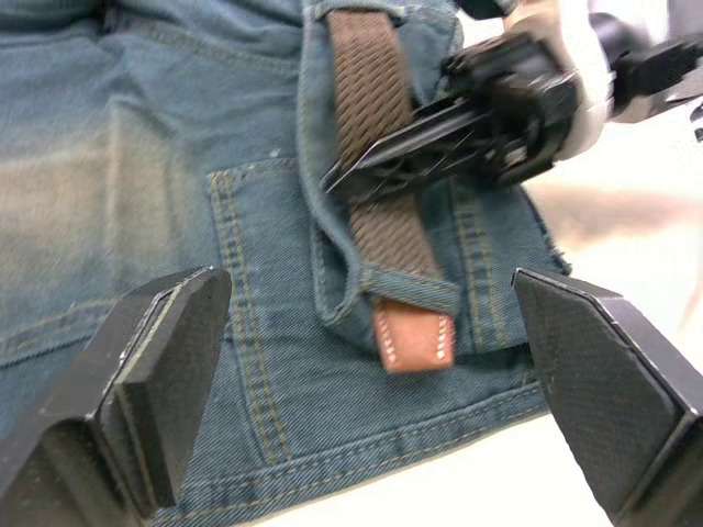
* **camera distance the point at (424, 150) minus the point at (196, 322):** 7.9 centimeters
* **Distance (the point at (572, 287), the point at (424, 150)):** 9.1 centimeters
* **the point at (588, 437) range from camera:** 7.4 centimeters
